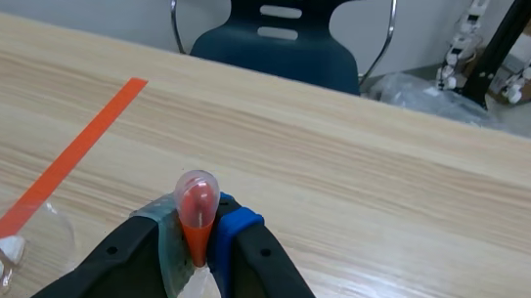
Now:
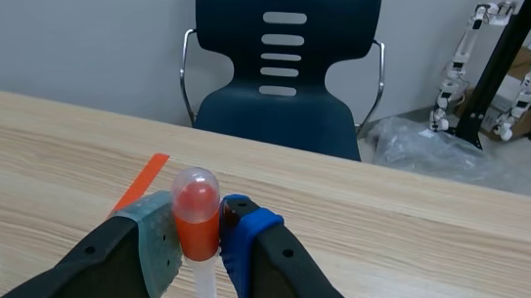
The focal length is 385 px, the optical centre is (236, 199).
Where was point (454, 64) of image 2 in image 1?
[469, 17]
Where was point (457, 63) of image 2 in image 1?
[472, 16]
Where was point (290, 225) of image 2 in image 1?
[282, 163]
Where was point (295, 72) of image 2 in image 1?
[298, 13]
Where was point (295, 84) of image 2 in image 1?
[297, 26]
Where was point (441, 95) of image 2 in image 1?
[451, 51]
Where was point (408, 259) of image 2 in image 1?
[414, 206]
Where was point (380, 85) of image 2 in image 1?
[390, 30]
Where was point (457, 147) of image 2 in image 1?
[462, 106]
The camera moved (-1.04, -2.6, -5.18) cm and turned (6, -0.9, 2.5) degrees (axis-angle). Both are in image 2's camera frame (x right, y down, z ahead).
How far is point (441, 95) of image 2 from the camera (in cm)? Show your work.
In image 1: (451, 51)
Lens distortion: small
Without the rotation = (451, 51) rotated by (-6, 0.9, -2.5) degrees = (446, 86)
Parallax in y = 86 - 95 = -9 px, too small to triangulate
Estimated depth ≈ 150.1 cm
